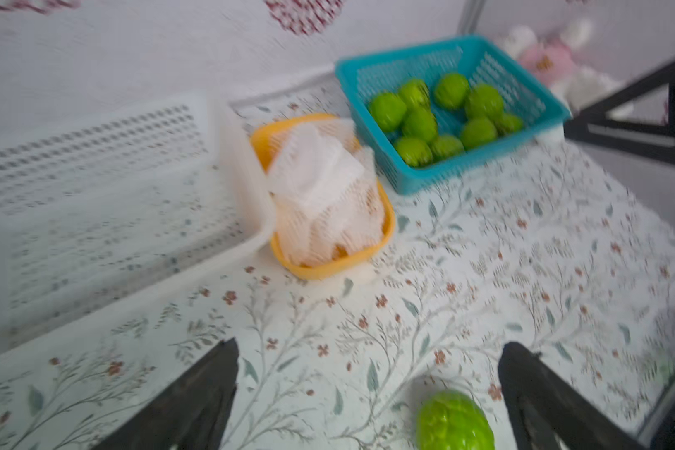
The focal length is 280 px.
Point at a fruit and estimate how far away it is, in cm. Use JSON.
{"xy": [453, 426], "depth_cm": 26.7}
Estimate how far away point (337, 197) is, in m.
0.361
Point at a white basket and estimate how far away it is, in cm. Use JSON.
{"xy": [131, 194], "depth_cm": 41.0}
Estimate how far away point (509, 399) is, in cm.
8.9
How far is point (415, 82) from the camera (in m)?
0.528
